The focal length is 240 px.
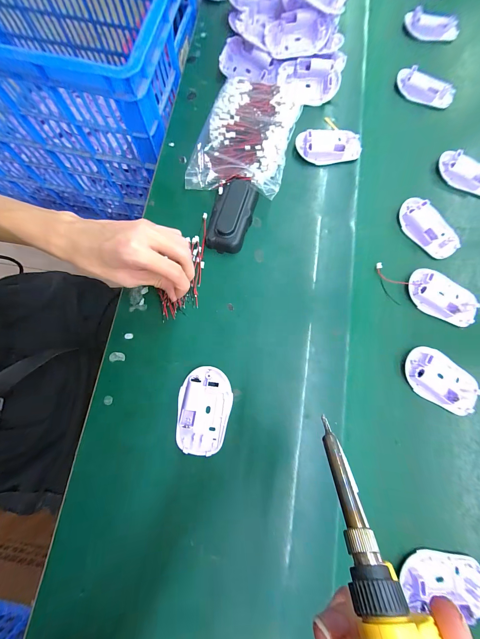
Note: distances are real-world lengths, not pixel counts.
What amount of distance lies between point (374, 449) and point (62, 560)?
36.4 cm

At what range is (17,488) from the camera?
0.314 metres

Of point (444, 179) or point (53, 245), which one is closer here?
point (53, 245)

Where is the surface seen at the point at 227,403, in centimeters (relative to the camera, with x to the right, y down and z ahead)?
(-1.5, 10.1, 29.2)

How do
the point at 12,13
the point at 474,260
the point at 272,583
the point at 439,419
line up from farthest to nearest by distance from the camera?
the point at 12,13 → the point at 474,260 → the point at 439,419 → the point at 272,583

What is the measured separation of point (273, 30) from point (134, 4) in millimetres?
473

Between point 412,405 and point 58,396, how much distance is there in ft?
1.522

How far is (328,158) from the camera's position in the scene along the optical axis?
36.1 centimetres

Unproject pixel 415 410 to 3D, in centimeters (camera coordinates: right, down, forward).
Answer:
(21.5, 11.2, 30.0)

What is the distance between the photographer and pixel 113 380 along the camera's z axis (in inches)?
11.86

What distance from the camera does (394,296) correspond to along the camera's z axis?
0.330 metres

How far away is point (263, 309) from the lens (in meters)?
0.323

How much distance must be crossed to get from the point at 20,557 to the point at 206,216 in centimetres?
101.9

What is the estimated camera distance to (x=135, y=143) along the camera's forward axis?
42.6cm

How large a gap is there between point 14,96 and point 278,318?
0.522 metres

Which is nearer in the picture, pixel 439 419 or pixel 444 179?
pixel 439 419

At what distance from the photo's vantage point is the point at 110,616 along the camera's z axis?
250 millimetres

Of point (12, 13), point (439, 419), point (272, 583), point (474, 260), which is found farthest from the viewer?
point (12, 13)

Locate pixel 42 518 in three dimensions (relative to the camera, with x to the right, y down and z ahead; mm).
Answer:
(-630, 635, 779)

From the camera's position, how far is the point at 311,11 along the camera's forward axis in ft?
1.142

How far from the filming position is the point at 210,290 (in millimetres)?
328

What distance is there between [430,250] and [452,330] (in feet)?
0.374

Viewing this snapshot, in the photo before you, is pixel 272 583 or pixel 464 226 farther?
pixel 464 226
